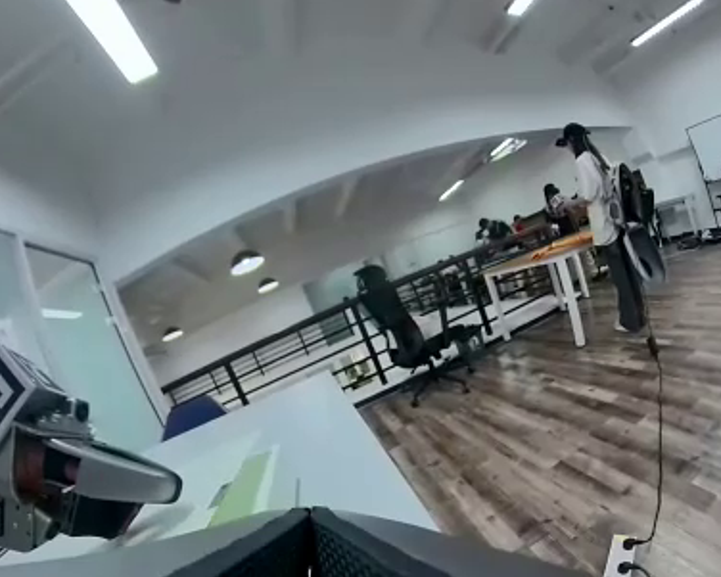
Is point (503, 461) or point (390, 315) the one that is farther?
point (390, 315)

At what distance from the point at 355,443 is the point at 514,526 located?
34.81 inches

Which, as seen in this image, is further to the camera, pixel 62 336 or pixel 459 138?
pixel 459 138

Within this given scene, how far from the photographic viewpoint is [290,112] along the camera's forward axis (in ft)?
8.875

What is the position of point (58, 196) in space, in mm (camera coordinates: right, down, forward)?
(-2391, -957, 1684)

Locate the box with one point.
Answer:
(244, 485)

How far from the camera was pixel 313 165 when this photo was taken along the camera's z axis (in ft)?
8.828

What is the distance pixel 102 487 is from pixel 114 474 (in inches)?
0.55

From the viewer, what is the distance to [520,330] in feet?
9.228

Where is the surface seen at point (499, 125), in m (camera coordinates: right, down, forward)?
(1.607, -1.915, 3.241)

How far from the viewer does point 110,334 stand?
71.17 inches

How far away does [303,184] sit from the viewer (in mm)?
2640

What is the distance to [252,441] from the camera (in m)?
0.529

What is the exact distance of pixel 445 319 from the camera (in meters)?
2.101

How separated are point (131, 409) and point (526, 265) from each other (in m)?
3.264

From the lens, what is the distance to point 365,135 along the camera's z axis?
9.358ft

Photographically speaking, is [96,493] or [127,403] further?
[127,403]

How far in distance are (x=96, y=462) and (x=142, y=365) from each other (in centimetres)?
259.1
